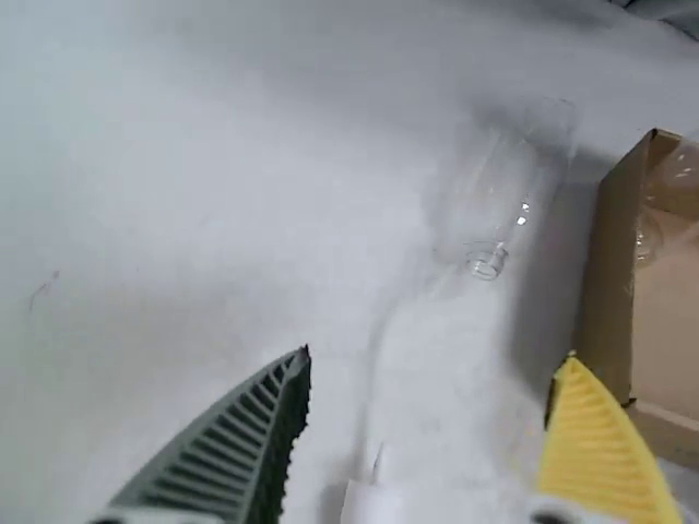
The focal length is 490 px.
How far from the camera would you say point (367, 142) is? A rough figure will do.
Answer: 29 centimetres
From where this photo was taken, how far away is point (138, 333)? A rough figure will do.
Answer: 22 centimetres
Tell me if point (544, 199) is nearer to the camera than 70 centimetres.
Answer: Yep
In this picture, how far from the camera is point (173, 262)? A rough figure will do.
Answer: 24 centimetres
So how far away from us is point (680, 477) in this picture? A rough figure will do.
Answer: 23 centimetres
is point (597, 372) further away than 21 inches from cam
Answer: Nope
